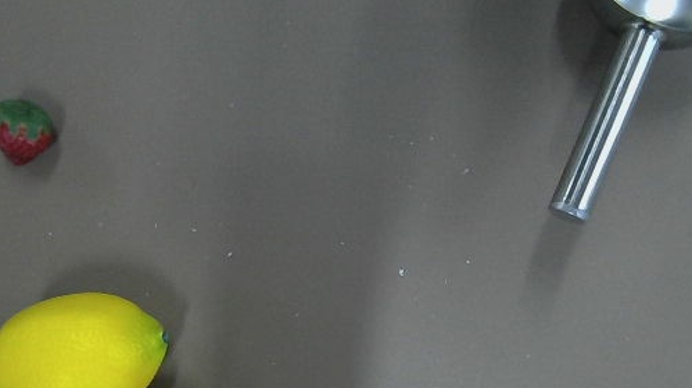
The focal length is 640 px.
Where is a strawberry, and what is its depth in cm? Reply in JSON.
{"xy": [17, 124], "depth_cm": 33.8}
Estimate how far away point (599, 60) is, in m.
0.339
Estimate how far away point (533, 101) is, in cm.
34.4
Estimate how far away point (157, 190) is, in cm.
36.3
